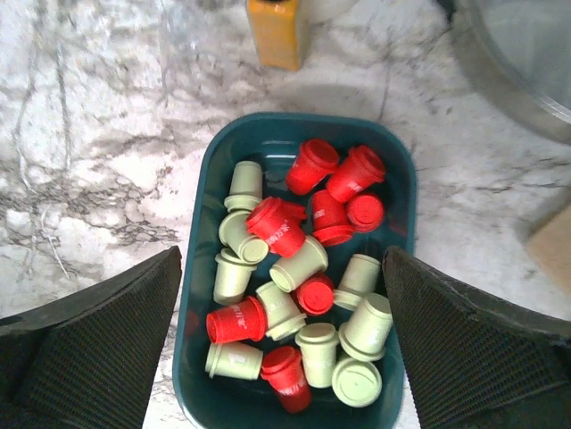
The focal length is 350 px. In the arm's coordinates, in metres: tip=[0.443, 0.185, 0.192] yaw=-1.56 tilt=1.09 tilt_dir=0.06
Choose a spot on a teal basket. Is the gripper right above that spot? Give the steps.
Teal basket: pixel (220, 402)
Spot straight below the gripper: (294, 273)
Error right in the picture ≈ -0.059 m
Error up in the picture ≈ -0.100 m
Picture right, in the arm's axes = (cos(yaw), sin(yaw)) = (cos(-1.56), sin(-1.56)) = (0.011, -1.000)
Picture up, in the arm's axes = (-sin(yaw), cos(yaw)) = (1.000, 0.011)
Move = error right × picture right + error up × picture up = -0.059 × (0.011, -1.000) + (-0.100) × (1.000, 0.011) = (-0.101, 0.058) m
Target = tip + move = (0.443, 0.185) + (-0.101, 0.058) = (0.342, 0.243) m
Distance to move = √((-0.101)² + 0.058²) = 0.116 m
Lined up (within 0.02 m)? 0.116 ≥ 0.02, so no
